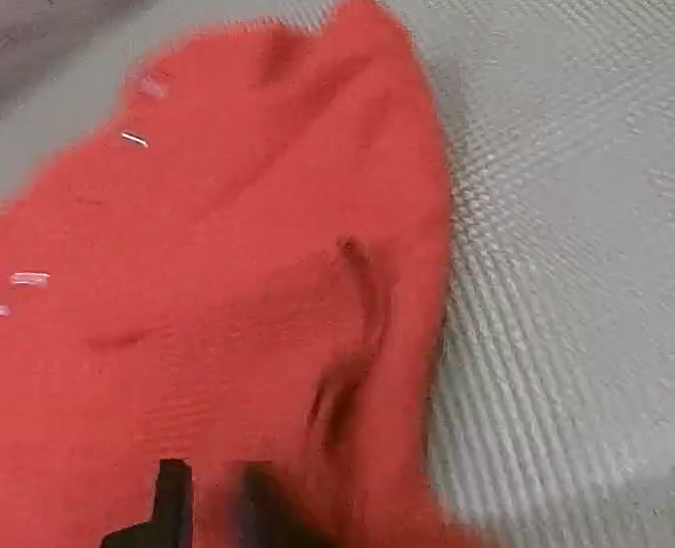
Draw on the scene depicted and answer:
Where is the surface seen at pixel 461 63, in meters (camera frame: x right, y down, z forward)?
(0.040, -0.064, 0.182)

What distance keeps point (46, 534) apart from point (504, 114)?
0.173 meters

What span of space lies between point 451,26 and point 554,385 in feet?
0.410

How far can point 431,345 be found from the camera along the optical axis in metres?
0.135

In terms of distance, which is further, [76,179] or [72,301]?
[76,179]

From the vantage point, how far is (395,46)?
168mm

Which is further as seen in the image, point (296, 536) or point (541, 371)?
point (541, 371)

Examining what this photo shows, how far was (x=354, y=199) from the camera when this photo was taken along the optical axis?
0.154 meters

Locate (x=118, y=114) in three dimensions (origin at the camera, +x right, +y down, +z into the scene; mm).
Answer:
(-91, -69, 245)

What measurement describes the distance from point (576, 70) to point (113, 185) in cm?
16.5

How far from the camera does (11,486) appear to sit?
6.35 inches

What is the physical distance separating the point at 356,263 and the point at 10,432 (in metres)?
0.123

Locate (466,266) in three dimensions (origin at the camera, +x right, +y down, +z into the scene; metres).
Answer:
(0.031, -0.002, 0.148)

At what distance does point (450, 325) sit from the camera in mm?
142

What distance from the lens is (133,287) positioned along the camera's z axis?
0.177 metres

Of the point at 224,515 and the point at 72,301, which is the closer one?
the point at 224,515

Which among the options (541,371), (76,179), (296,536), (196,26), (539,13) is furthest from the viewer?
(196,26)

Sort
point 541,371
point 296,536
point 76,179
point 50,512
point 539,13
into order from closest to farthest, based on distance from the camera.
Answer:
point 296,536 < point 541,371 < point 50,512 < point 539,13 < point 76,179

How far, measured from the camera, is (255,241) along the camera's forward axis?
0.161 metres

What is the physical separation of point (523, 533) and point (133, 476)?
95 millimetres

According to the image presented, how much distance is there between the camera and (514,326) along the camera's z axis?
5.30 inches

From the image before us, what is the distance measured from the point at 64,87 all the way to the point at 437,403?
297 millimetres

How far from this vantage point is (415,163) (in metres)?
0.153
